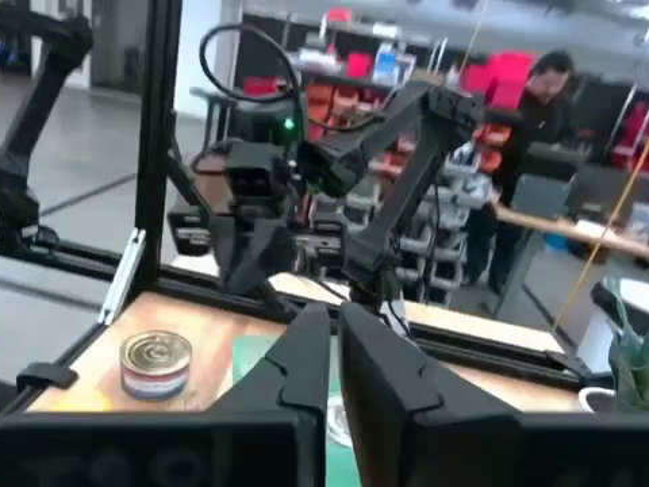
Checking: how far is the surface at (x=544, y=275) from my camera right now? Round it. ~131 in
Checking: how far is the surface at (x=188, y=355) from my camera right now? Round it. ~20 in
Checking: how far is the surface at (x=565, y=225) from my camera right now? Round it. ~82 in
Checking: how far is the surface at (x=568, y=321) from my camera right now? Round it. ~93 in
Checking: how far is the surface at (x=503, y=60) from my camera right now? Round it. ~78 in
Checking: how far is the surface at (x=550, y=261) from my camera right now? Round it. ~143 in
